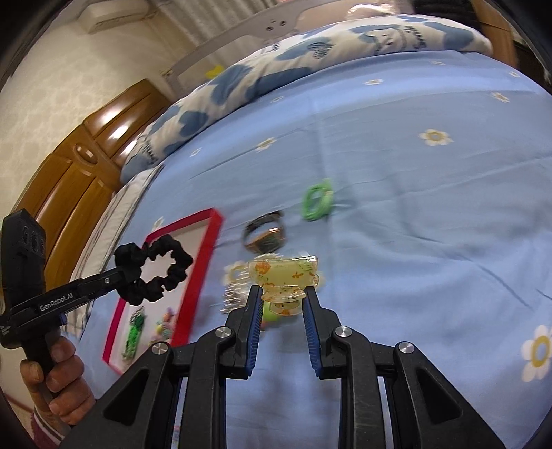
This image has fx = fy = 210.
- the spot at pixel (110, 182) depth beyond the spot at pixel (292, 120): 17.1 in
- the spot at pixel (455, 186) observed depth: 6.8 in
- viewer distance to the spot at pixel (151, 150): 31.2 in
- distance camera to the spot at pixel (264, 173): 13.9 in
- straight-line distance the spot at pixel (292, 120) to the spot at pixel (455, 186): 15.1 in
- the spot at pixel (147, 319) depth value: 10.8 in
